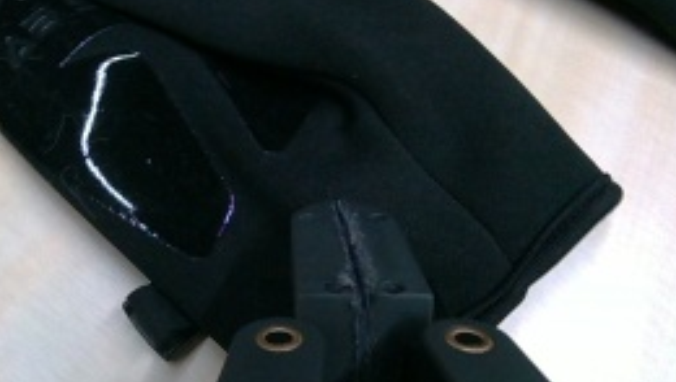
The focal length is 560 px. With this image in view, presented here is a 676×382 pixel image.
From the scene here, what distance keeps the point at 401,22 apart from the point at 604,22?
75mm

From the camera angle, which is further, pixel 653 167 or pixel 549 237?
pixel 653 167

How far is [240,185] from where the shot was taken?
100 millimetres

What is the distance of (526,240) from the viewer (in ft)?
0.335

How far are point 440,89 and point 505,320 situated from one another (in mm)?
46

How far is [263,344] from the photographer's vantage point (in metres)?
0.068

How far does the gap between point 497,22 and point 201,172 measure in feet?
0.327

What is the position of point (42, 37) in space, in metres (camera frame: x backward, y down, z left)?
(-0.109, -0.031, 0.059)

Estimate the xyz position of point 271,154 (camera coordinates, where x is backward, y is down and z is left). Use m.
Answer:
(-0.104, -0.007, 0.013)

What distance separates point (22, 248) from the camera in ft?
0.355

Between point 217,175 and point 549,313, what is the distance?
75mm

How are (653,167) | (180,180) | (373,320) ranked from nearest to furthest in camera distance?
(373,320), (180,180), (653,167)

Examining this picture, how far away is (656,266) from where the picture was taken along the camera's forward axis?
0.436ft

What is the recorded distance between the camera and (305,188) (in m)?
0.101

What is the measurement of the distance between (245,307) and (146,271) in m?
0.018

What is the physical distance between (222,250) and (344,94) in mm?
39

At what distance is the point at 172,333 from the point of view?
98 millimetres

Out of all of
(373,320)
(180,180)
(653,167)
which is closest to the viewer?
(373,320)

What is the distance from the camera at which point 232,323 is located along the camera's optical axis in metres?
0.089

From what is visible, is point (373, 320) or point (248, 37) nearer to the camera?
point (373, 320)

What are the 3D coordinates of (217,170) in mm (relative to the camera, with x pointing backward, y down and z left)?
(-101, -4, 22)

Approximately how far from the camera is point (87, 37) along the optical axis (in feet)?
0.363
